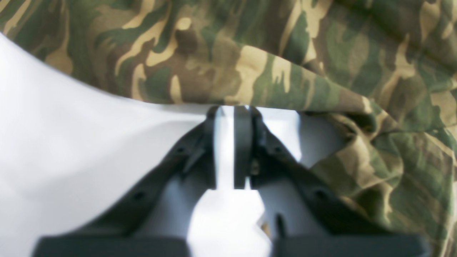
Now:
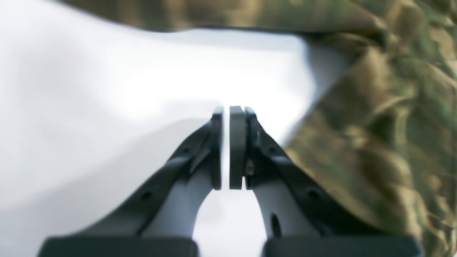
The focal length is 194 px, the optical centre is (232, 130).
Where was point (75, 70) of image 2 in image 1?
[66, 141]
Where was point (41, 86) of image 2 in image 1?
[34, 157]
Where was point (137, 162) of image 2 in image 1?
hidden
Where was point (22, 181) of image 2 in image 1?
[17, 246]
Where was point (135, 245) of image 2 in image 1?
on the gripper
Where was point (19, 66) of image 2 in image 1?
[15, 138]
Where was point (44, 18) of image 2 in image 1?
[38, 92]
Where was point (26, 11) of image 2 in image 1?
[21, 85]
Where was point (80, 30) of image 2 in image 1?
[71, 102]
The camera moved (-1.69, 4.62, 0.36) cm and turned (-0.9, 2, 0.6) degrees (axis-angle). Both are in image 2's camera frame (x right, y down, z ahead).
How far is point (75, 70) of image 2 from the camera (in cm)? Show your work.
Match in image 1: (66, 141)
Lens distortion: small
Corrected for the turn = (66, 141) rotated by (0.9, -2, -0.6) degrees = (54, 140)
Shift in y = 140 - 70 = 70 px
Pixels from centre = 140 - 130 = 10 px
Depth = (focal length * move down - pixels from centre * move ahead) / shift = (194 * 4.62 - 10 * 0.36) / 70 = (896.28 - 3.6) / 70 = 892.68 / 70 = 12.8 cm
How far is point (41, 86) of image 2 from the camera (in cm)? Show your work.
Match in image 1: (34, 157)
Lens distortion: small
Corrected for the turn = (34, 157) rotated by (0.9, -2, -0.6) degrees = (20, 157)
Shift in y = 157 - 86 = 71 px
Pixels from centre = 157 - 130 = 27 px
Depth = (focal length * move down - pixels from centre * move ahead) / shift = (194 * 4.62 - 27 * 0.36) / 71 = (896.28 - 9.72) / 71 = 886.56 / 71 = 12.5 cm
